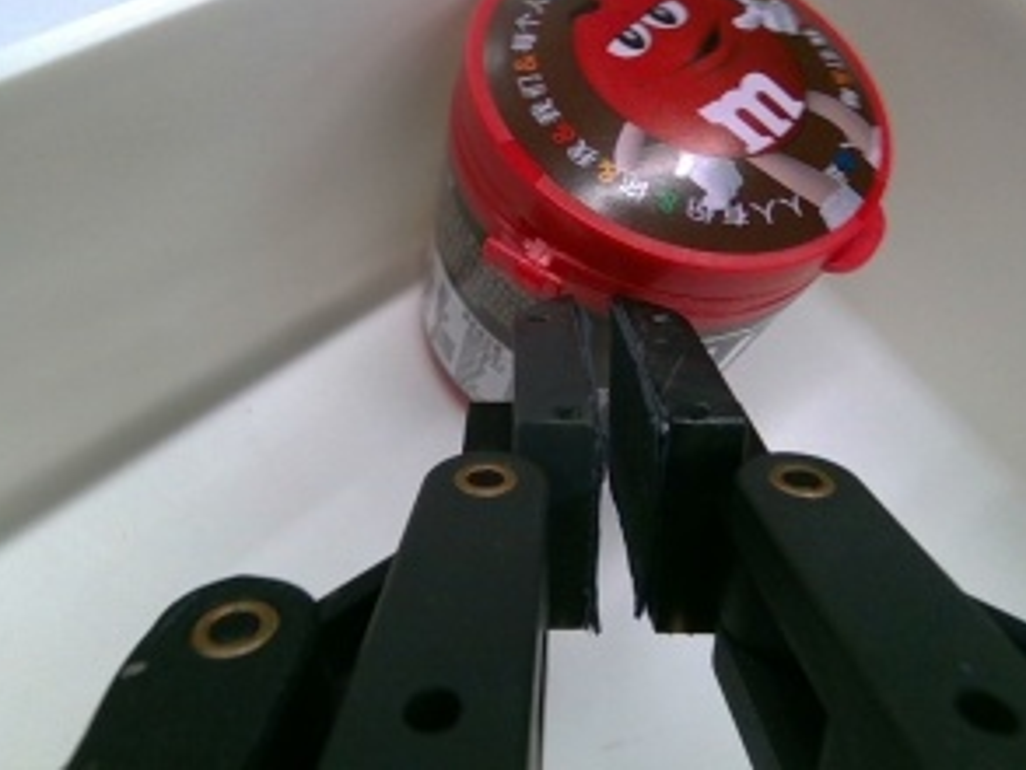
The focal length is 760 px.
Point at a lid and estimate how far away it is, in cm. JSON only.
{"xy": [674, 106], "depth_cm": 12.6}
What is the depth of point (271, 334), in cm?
16.4
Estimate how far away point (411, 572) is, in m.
0.061
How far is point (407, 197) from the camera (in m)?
0.163
